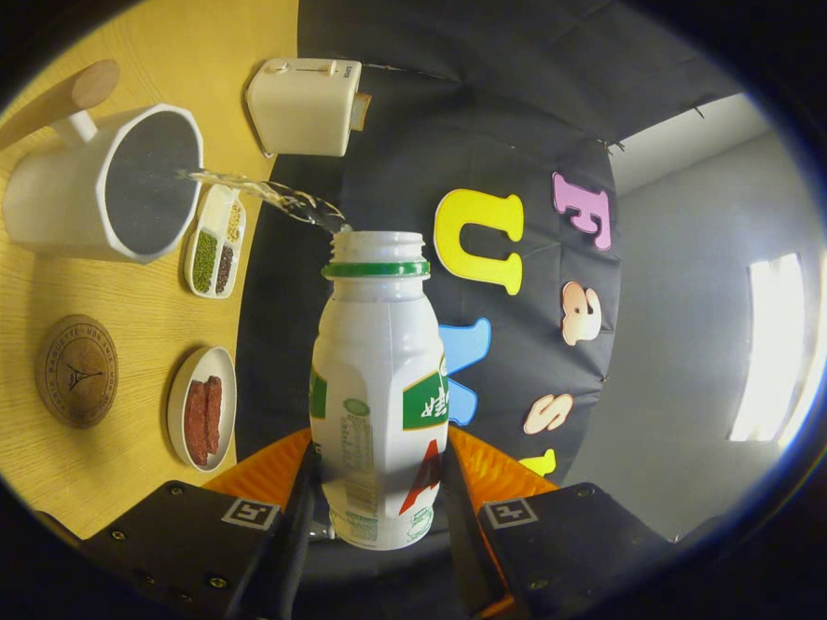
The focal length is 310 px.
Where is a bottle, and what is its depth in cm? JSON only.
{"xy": [379, 375], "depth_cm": 9.3}
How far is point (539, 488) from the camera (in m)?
0.078
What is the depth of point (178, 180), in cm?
13.2
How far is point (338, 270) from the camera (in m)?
0.095
